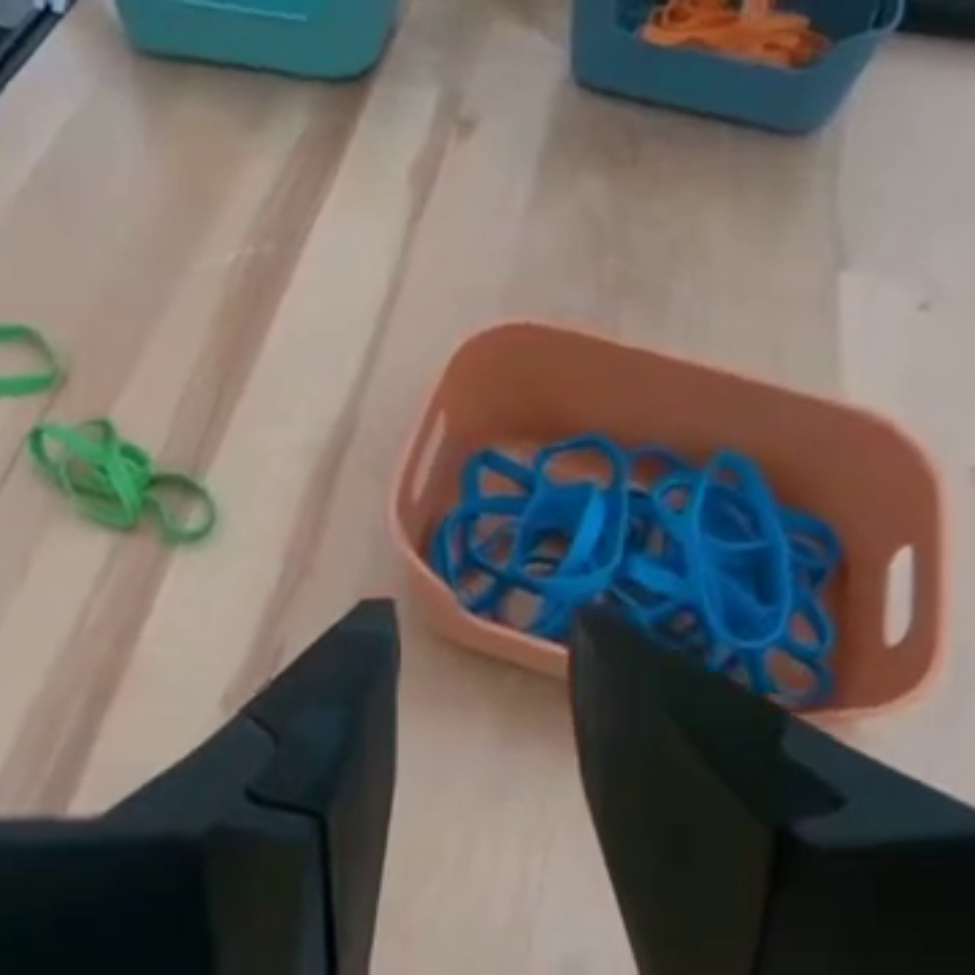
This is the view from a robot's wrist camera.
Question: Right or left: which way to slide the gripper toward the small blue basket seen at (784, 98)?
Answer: right

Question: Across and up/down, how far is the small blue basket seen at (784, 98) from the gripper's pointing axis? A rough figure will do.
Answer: 7 in to the right; 3 in up

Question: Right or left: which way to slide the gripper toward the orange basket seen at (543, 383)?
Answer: right

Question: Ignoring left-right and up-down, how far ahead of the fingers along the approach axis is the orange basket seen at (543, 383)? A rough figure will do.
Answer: approx. 8 in

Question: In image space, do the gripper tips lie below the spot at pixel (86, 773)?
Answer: no

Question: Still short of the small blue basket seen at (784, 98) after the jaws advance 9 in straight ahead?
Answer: yes

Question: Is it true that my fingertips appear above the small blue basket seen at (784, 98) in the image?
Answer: no

